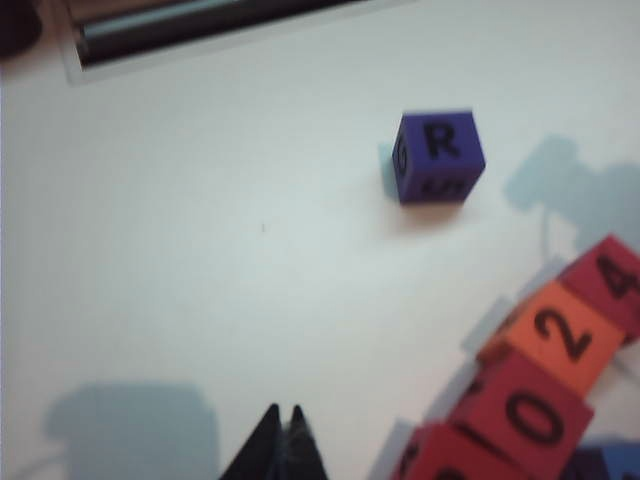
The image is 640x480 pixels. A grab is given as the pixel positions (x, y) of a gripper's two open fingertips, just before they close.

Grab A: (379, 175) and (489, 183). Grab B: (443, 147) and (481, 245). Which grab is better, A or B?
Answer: A

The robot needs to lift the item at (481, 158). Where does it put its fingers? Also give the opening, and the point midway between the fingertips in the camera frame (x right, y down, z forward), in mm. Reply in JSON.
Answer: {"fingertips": [[376, 177], [489, 160]], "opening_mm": 88, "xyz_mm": [79, -54, 340]}

